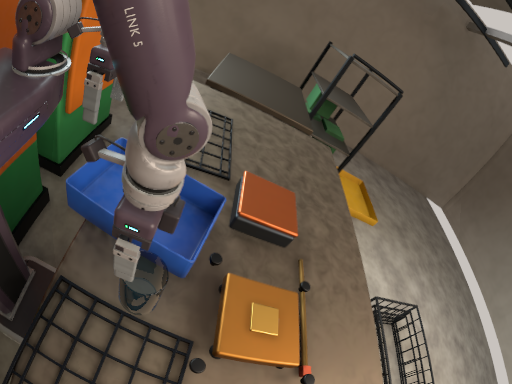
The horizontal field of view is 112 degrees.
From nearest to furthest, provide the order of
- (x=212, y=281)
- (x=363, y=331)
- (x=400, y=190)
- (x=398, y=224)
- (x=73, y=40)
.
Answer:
1. (x=212, y=281)
2. (x=363, y=331)
3. (x=73, y=40)
4. (x=398, y=224)
5. (x=400, y=190)

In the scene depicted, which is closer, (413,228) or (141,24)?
(141,24)

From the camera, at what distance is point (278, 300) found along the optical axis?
1.938 ft

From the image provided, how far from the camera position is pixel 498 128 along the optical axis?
12.569 ft

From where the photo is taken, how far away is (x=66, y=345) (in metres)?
0.347

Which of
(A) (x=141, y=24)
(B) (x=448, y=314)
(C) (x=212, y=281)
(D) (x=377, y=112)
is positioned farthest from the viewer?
(D) (x=377, y=112)

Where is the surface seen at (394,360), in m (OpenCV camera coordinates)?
(1.187, 1.444, 1.689)

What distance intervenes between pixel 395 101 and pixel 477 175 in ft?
14.958

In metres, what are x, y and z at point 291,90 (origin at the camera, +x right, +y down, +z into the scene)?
(0.340, -0.971, 2.353)

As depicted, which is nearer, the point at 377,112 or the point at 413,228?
the point at 413,228

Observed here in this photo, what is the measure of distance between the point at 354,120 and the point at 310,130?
111.89 inches

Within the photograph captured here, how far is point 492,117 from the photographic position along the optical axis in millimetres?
3710

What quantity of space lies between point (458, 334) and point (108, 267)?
3.898m

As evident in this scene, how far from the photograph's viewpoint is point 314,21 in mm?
3206

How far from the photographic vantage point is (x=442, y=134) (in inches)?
164.19

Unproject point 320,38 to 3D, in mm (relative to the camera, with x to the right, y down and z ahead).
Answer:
(969, -2306, 3372)

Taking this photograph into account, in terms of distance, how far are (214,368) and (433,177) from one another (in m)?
6.003

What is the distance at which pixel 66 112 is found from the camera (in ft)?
3.986

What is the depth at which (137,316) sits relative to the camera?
46.8 centimetres

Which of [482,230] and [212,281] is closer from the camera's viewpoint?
[212,281]

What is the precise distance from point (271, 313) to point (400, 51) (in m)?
4.387

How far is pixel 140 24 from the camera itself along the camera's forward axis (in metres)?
0.124

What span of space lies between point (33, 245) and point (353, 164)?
4.199m
